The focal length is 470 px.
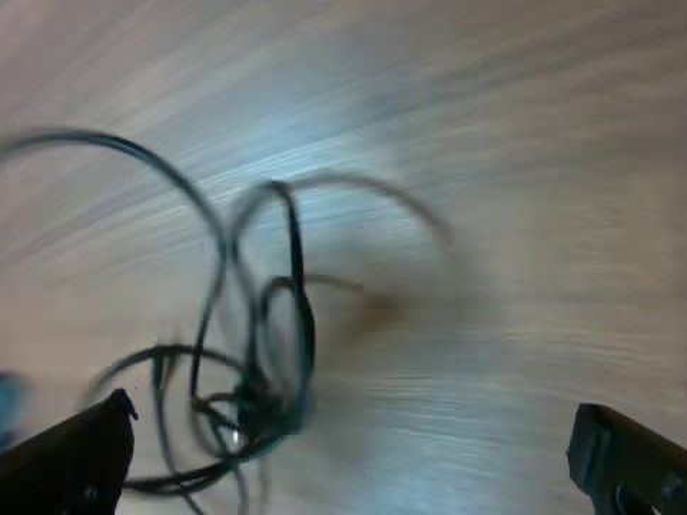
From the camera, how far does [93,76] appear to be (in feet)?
1.301

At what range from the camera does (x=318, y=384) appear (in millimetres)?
301

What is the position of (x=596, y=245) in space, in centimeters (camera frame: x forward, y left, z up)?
(19.4, -10.8, 0.5)

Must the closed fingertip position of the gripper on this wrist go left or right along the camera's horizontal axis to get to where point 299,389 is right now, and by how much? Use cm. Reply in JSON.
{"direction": "left", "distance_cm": 3.2}

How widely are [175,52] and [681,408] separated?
0.364m

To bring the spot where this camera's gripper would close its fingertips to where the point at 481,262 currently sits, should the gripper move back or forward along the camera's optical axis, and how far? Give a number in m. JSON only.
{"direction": "forward", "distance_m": 0.130}

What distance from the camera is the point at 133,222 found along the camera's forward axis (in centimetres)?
39.5

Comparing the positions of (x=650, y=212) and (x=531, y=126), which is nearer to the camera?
(x=650, y=212)

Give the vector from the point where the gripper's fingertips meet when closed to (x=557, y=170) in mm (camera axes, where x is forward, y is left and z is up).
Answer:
(103, -90, 72)

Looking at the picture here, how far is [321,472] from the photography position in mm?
312

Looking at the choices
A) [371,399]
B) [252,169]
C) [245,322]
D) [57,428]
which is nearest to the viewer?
[57,428]

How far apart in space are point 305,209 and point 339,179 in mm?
31

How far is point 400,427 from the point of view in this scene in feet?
0.881

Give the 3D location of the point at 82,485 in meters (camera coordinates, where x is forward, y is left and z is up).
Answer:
(0.081, 0.045, -0.039)

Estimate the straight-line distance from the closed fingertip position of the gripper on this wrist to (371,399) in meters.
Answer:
0.190

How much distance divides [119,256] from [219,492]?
220mm

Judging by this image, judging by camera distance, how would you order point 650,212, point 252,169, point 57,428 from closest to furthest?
1. point 57,428
2. point 650,212
3. point 252,169

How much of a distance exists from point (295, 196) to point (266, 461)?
19.8 cm

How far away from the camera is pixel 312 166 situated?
0.276 meters

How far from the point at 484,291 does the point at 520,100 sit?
0.090m

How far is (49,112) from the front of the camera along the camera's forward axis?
45.2cm

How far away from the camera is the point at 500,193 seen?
21.4cm

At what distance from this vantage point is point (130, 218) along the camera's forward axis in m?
0.396

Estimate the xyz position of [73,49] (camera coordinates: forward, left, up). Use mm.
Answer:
(409, 235, 182)

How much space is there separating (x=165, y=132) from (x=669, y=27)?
0.315 meters

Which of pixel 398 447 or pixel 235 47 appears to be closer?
pixel 398 447

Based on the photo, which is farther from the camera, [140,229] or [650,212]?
[140,229]
